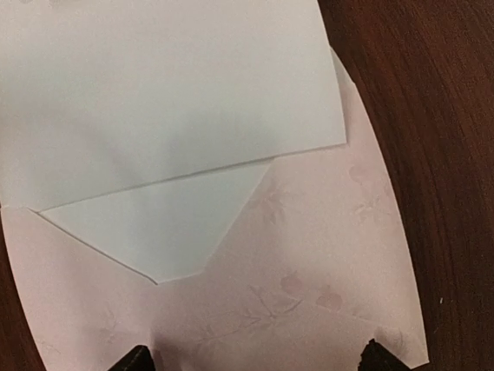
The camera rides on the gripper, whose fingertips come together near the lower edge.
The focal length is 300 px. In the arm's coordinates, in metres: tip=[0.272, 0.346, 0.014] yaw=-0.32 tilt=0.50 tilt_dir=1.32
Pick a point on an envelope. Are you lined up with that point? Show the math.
Envelope: at (260, 334)
Where the gripper would land: (257, 361)
Gap right in the picture: about 0.002 m
Gap up in the picture: about 0.010 m
Picture right, in the arm's axes = (cos(yaw), sin(yaw)) = (cos(-0.32), sin(-0.32)) = (0.949, -0.315)
Picture up, in the arm's axes = (-sin(yaw), cos(yaw)) = (0.315, 0.949)
Move = gap right * picture right + gap up * picture up = 0.002 * (0.949, -0.315) + 0.010 * (0.315, 0.949) = (0.005, 0.009) m
Goal = tip + move = (0.272, 0.346) + (0.005, 0.009) = (0.277, 0.355) m
Distance to move = sqrt(0.005^2 + 0.009^2) = 0.010 m
Lined up (within 0.02 m)? 0.010 < 0.02, so yes
